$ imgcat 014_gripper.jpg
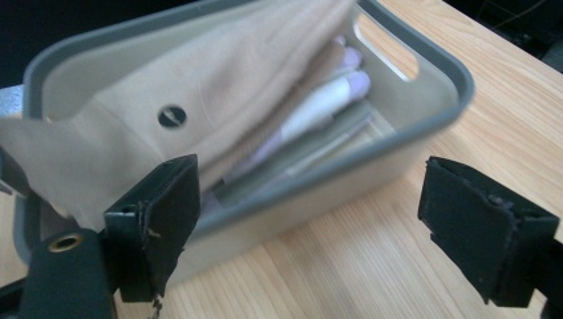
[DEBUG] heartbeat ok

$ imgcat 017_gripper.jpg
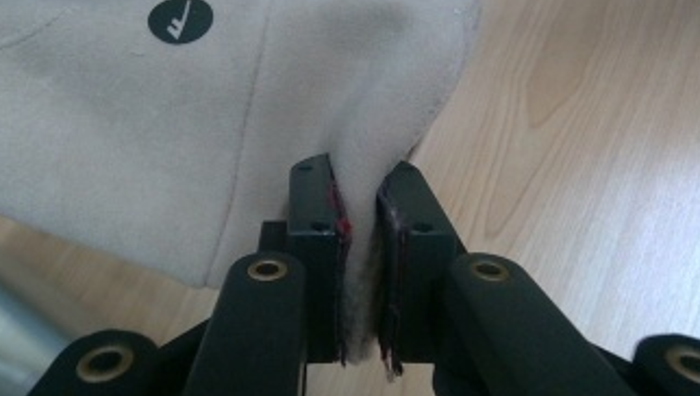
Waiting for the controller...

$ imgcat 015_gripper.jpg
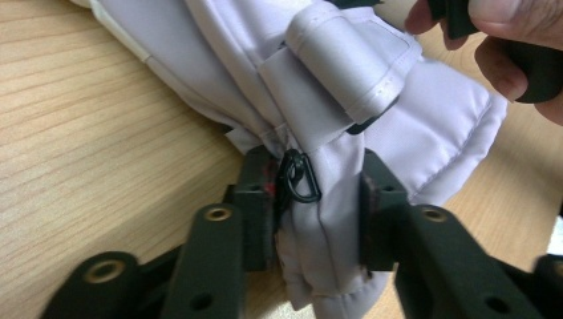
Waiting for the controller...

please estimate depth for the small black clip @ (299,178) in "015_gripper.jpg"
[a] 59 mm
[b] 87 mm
b
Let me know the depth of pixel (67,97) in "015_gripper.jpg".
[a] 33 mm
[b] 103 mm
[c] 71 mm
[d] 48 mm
b
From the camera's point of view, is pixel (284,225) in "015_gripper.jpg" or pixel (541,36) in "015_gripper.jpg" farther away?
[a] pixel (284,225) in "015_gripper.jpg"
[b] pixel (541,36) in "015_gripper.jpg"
b
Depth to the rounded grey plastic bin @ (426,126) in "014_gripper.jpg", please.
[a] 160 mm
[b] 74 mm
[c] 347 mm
a
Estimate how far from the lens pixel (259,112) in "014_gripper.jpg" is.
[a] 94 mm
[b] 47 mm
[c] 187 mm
c
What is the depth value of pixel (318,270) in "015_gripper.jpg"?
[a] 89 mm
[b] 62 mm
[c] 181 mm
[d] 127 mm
a
